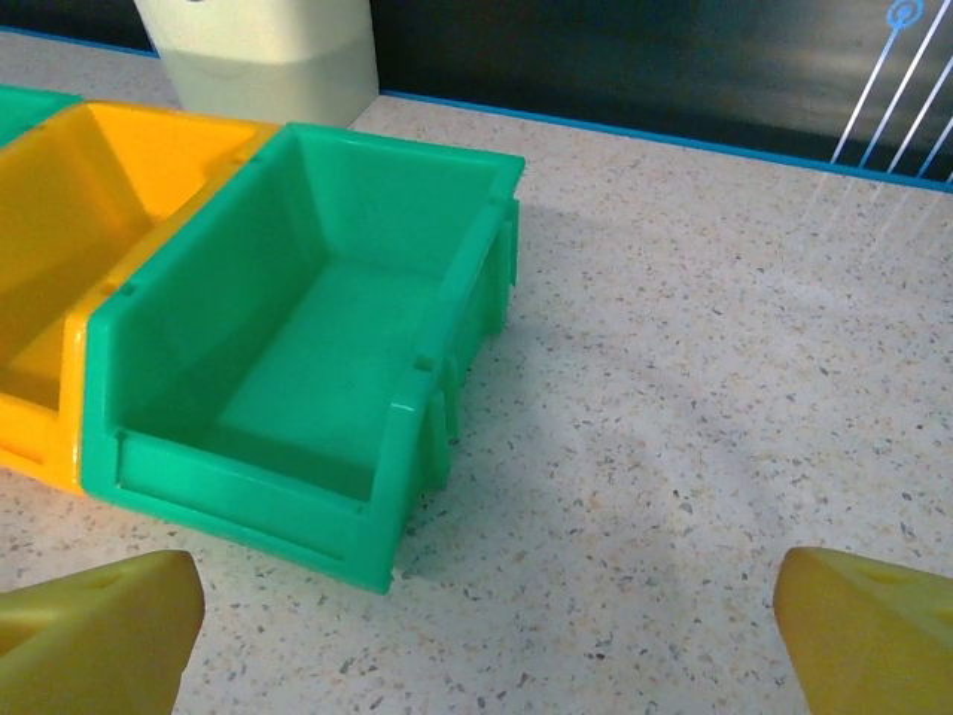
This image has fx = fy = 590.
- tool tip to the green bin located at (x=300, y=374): 21 centimetres
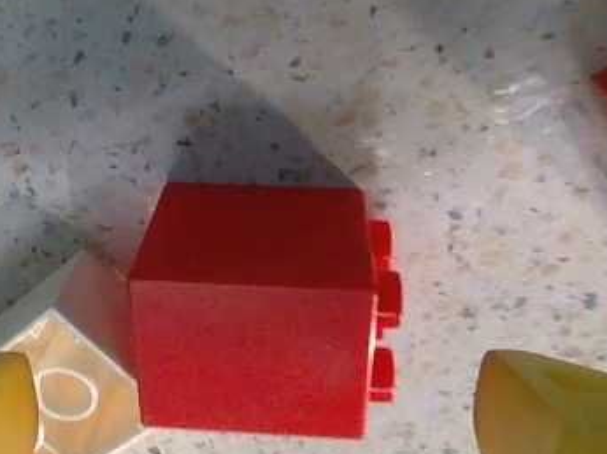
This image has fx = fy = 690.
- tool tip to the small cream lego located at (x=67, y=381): 5 centimetres
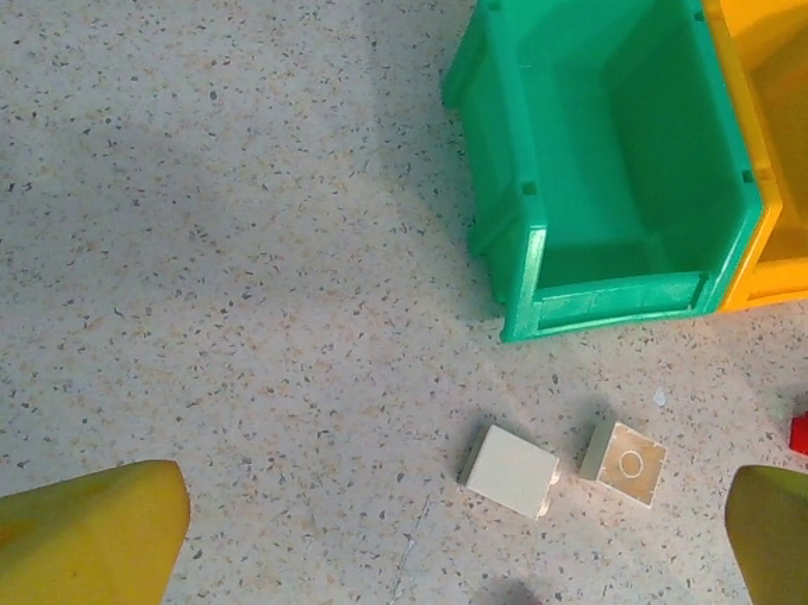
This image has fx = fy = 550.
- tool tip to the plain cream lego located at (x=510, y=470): 17 centimetres
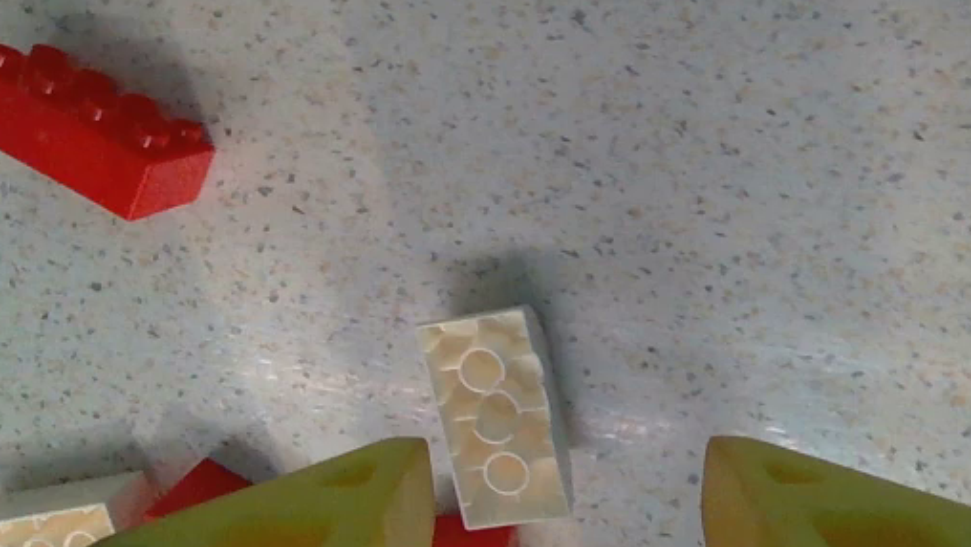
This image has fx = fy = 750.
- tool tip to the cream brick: 12 centimetres
